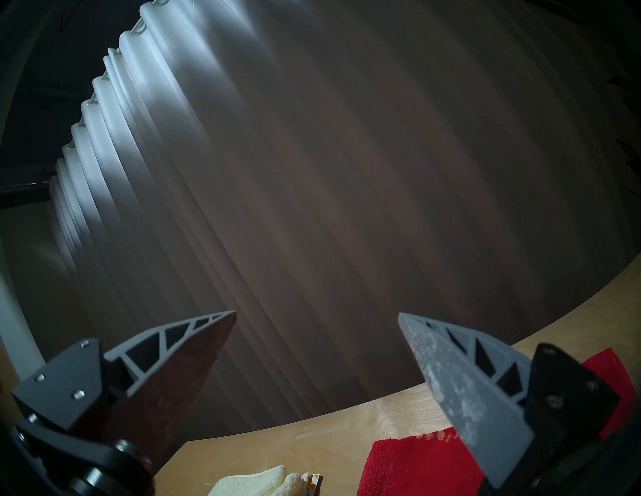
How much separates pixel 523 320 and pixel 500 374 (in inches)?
39.69

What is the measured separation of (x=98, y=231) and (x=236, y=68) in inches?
54.38

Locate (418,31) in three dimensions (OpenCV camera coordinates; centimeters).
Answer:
(33.5, -71.3, 67.8)

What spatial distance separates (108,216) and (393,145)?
1660 mm

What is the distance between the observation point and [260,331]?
1.107m

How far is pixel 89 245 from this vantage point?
1487mm

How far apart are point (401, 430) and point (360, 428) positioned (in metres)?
0.076

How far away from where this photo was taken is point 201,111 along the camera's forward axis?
102.7 cm

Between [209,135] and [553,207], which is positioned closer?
[553,207]

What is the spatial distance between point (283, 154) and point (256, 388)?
1120 mm

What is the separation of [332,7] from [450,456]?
1.244 metres

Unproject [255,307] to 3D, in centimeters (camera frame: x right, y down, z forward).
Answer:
(-28.2, 28.0, 109.5)

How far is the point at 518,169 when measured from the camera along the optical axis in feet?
2.201

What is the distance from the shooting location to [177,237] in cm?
116.5

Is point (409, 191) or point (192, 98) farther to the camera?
point (192, 98)

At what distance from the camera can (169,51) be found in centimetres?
104.1

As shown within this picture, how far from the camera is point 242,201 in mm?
1026

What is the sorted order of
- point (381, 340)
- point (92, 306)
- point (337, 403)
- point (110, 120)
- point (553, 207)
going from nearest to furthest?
point (553, 207) → point (381, 340) → point (337, 403) → point (110, 120) → point (92, 306)

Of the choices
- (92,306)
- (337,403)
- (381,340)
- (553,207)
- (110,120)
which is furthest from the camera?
(92,306)

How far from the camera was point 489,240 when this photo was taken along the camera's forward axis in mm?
748

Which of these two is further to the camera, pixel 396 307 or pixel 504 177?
pixel 396 307

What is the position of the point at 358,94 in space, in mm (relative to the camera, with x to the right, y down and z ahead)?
(142, -520, 794)

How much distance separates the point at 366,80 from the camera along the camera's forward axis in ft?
2.537
